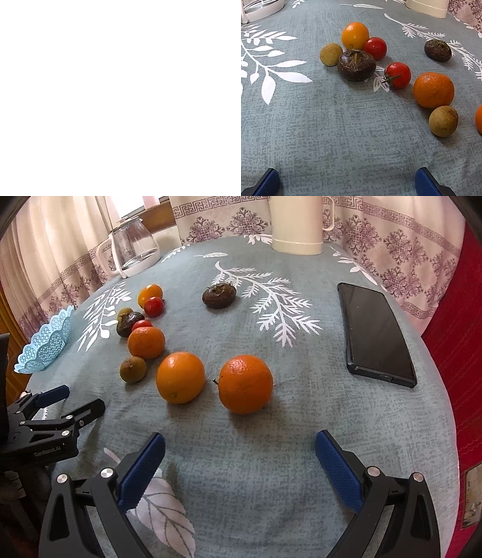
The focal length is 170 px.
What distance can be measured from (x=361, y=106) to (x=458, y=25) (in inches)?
15.69

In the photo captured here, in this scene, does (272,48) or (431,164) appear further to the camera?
(272,48)

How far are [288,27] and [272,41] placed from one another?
0.06 m

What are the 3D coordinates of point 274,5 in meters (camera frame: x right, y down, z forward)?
(-0.233, -0.274, 0.375)

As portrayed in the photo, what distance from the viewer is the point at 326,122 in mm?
136

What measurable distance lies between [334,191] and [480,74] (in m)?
0.25

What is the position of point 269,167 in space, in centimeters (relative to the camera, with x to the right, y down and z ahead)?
(-6.8, 5.0, 10.2)

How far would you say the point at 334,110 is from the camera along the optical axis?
147mm

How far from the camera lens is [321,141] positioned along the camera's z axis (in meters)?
0.12

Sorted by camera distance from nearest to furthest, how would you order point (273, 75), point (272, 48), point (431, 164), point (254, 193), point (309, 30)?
1. point (254, 193)
2. point (431, 164)
3. point (273, 75)
4. point (272, 48)
5. point (309, 30)

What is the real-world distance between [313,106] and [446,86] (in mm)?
122

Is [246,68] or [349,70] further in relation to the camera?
[246,68]

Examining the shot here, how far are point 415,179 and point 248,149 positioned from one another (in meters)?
0.13

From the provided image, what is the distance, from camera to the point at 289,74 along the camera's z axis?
18.2 cm

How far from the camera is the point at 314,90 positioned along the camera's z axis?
0.539 feet

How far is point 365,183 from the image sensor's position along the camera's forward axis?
10.1 centimetres

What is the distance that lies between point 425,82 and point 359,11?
27.4 cm

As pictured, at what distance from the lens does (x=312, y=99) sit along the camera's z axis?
155mm

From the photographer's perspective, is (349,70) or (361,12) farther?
(361,12)

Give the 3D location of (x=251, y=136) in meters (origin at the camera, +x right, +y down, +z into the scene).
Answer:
(-0.094, 0.030, 0.120)

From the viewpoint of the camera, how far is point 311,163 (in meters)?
0.11

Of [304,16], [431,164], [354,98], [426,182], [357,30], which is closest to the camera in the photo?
[426,182]

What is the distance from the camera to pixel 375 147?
0.396ft
